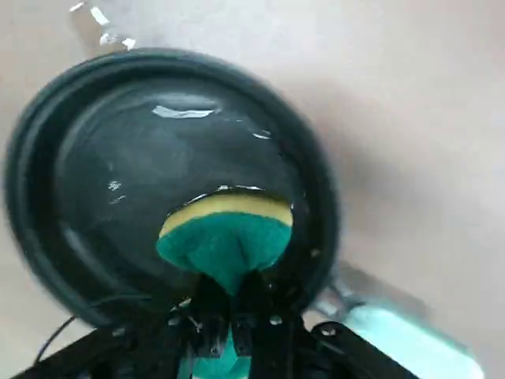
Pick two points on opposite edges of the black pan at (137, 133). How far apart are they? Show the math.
Real span ≈ 16.0 cm
Edges: (5, 195), (329, 172)
Span in the image = √((329 − 5)² + (195 − 172)²) = 325 px
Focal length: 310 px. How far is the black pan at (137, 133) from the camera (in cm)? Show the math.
Depth = focal length × real span / span in the image = 310 × 16.0 / 325 = 15.3 cm
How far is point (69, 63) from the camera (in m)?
0.152
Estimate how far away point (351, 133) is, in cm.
15.4
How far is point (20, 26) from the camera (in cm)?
14.8
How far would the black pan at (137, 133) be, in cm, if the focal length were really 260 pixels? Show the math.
Depth = focal length × real span / span in the image = 260 × 16.0 / 325 = 12.8 cm
